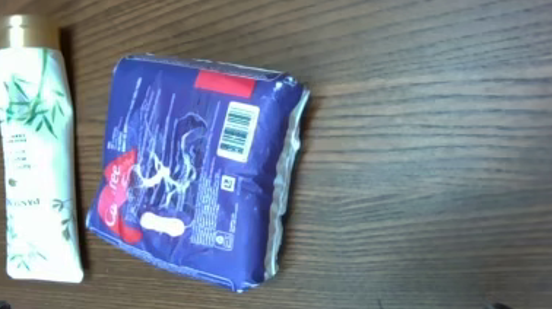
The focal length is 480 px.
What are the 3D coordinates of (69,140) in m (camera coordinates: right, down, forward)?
(-0.170, -0.011, 0.378)

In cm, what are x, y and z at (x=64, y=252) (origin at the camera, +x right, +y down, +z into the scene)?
(-16.9, 7.9, 36.8)

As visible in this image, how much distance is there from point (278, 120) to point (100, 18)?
0.203 metres

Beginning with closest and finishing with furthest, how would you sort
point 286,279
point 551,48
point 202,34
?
point 551,48 < point 286,279 < point 202,34

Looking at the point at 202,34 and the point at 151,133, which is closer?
the point at 151,133

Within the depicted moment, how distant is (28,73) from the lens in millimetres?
357

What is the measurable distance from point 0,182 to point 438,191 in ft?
1.213

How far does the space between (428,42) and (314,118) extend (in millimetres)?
84

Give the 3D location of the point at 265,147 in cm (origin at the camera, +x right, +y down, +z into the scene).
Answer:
(-0.7, -0.4, 27.3)

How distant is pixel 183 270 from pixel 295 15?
18.4 cm

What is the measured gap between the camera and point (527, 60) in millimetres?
278

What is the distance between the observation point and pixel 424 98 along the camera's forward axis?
29.6 cm

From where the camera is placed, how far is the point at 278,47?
328mm

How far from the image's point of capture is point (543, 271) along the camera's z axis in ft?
0.892

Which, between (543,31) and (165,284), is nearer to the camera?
(543,31)

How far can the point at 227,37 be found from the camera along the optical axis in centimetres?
34.2

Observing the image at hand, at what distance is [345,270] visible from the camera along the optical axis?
1.011 feet

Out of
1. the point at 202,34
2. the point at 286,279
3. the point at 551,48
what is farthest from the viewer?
the point at 202,34

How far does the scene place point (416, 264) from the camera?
0.964ft

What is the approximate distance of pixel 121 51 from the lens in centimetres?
37.3

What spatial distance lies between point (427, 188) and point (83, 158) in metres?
0.267

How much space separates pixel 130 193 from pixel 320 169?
4.86 inches
